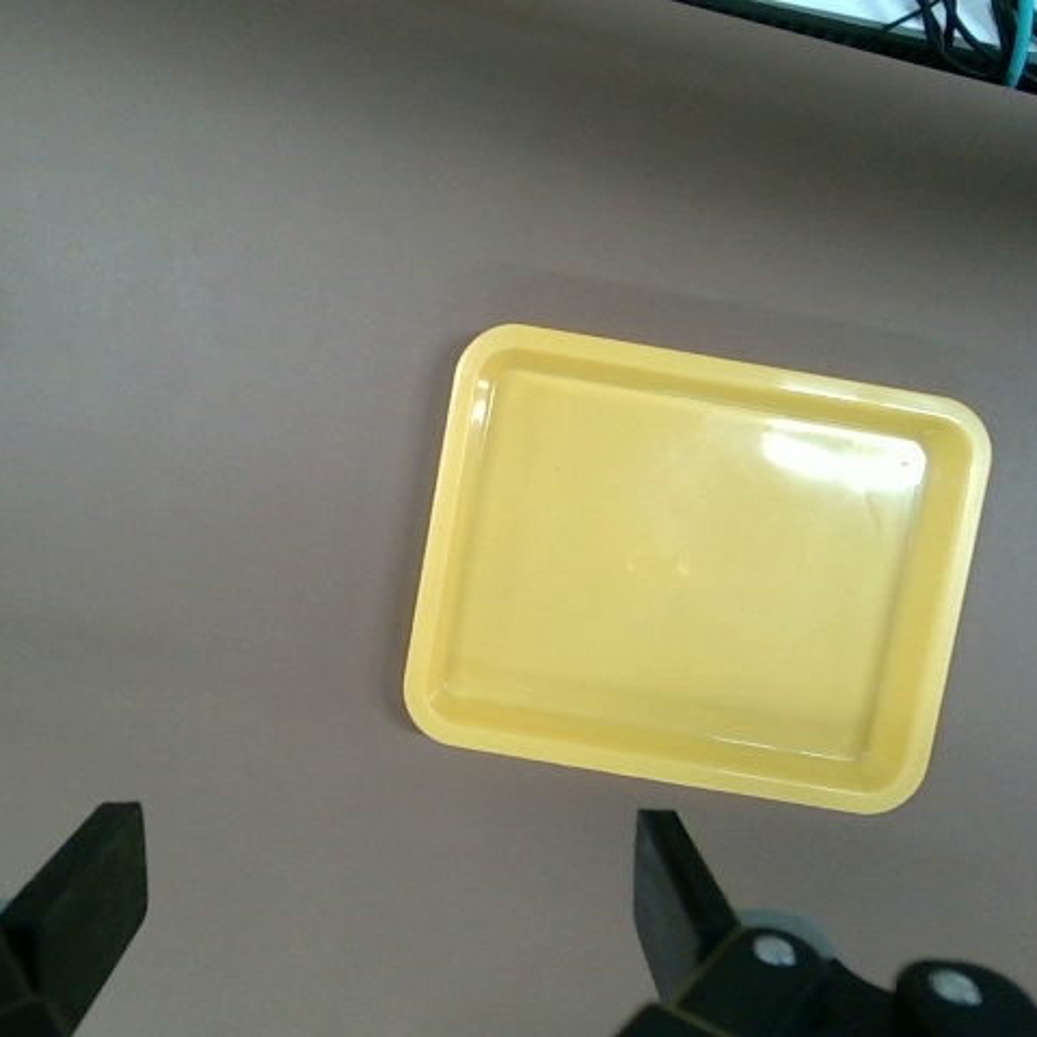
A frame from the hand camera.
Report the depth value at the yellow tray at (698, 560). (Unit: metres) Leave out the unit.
0.540
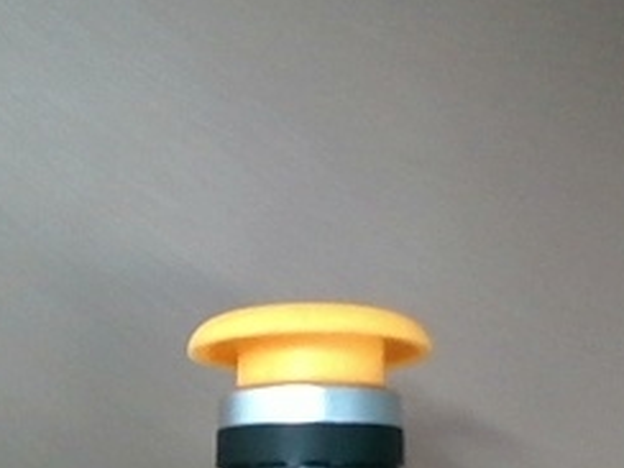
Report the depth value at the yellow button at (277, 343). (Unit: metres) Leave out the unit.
0.142
